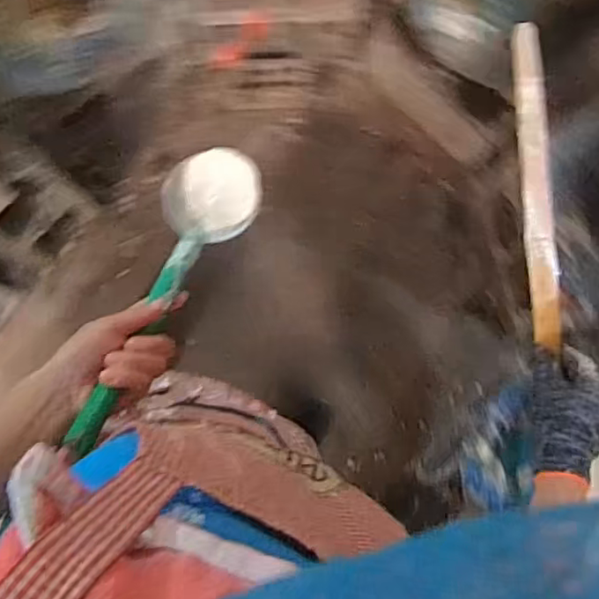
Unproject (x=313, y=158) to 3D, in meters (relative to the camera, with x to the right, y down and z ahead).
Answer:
(0.034, -0.350, 1.503)

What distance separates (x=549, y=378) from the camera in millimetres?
572

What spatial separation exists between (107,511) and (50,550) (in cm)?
3.3

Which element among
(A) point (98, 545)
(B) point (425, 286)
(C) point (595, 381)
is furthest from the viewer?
(B) point (425, 286)

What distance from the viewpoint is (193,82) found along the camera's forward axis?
1430 mm

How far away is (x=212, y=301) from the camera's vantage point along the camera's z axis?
1.481 m

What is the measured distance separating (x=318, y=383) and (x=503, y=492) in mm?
665

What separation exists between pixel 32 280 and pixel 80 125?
1.226ft

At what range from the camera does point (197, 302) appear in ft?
4.803

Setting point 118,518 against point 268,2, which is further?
point 268,2

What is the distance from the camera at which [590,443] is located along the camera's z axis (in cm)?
54.4

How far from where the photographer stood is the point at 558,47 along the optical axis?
1.286 meters

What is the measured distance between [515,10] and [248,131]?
723 millimetres

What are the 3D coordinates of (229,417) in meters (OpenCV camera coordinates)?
(-0.066, 0.110, 0.566)

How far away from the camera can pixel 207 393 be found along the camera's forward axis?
0.730 metres

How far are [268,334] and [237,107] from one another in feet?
1.839

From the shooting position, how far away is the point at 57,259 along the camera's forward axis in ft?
4.693

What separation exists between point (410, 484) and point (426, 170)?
2.639ft

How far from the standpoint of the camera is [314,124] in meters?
1.482

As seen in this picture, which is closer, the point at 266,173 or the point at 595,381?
the point at 595,381

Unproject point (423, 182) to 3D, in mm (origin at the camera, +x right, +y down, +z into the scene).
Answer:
(333, -314, 1622)

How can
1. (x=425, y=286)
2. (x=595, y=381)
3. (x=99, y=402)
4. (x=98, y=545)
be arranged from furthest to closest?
(x=425, y=286) → (x=595, y=381) → (x=99, y=402) → (x=98, y=545)

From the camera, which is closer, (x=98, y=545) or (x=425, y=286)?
(x=98, y=545)
